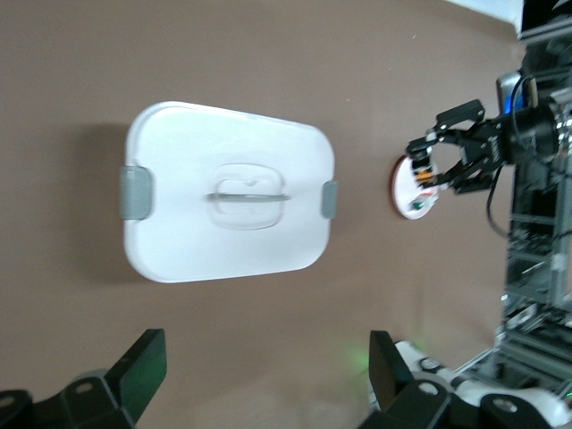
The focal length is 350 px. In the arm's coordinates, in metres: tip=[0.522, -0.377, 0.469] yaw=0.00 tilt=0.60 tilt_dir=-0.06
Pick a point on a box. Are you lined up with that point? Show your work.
Box: at (228, 191)
Where the gripper would land if lowered straight down: (135, 246)
Gap right in the image ≈ 0.128 m
Gap up in the image ≈ 0.062 m
Image right, in the arm's axes = (cos(yaw), sin(yaw)) = (cos(0.00), sin(0.00)) = (1.000, 0.000)
Image up, in the arm's axes = (-sin(yaw), cos(yaw)) = (0.000, 1.000)
Move = gap right × image right + gap up × image up = 0.128 × (1.000, 0.000) + 0.062 × (0.000, 1.000) = (0.128, 0.062) m
Target = tip + move = (0.522, -0.377) + (0.128, 0.062) = (0.650, -0.315) m
Distance to move = √(0.128² + 0.062²) = 0.142 m
Lined up (within 0.02 m)? 0.142 ≥ 0.02, so no
